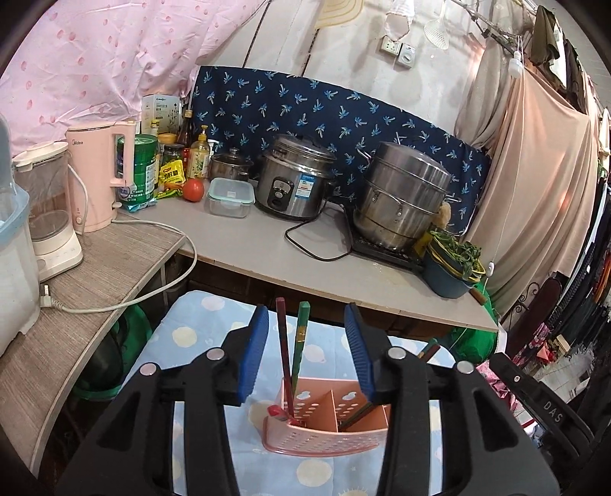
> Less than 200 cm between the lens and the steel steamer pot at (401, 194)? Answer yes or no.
yes
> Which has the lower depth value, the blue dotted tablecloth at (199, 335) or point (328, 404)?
point (328, 404)
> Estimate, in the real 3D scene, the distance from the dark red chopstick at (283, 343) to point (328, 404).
~11.3 cm
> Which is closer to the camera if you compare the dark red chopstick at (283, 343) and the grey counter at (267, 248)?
the dark red chopstick
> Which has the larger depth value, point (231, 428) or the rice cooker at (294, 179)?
the rice cooker at (294, 179)
